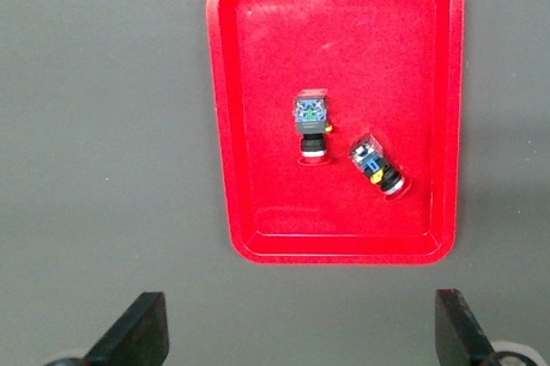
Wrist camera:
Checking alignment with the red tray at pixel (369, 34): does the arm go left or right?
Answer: Right
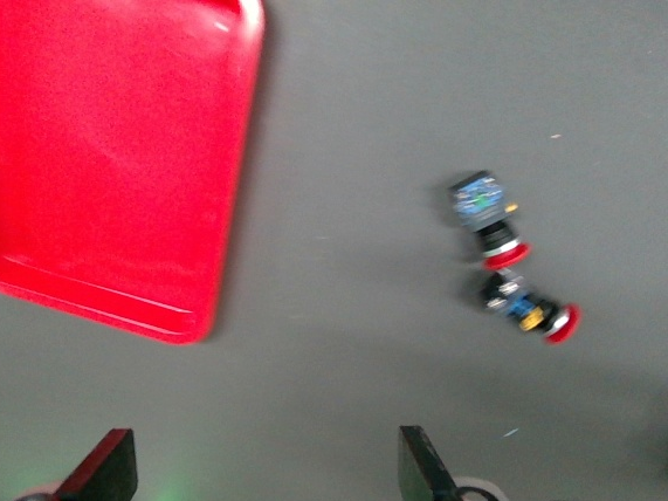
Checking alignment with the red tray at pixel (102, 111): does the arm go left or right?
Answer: Left
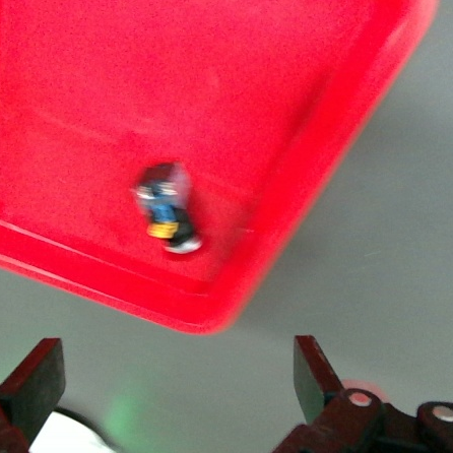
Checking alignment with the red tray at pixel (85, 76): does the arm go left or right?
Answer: Left
